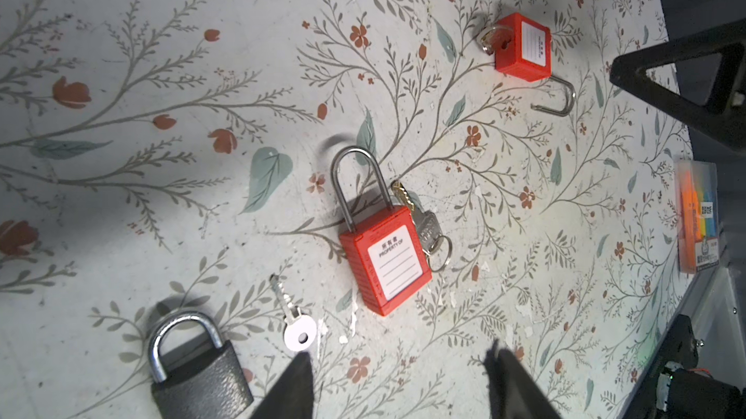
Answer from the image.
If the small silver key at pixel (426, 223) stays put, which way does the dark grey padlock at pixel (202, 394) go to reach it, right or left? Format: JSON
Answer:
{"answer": "right"}
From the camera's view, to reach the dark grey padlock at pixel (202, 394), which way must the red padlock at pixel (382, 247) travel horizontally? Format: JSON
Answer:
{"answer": "left"}
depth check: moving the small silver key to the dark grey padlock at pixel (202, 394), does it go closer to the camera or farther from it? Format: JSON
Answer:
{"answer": "closer"}
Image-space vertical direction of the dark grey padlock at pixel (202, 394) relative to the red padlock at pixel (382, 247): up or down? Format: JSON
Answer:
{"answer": "down"}
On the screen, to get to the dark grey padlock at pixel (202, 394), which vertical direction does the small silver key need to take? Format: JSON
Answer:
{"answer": "down"}
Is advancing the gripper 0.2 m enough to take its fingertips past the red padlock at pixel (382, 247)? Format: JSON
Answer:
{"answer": true}
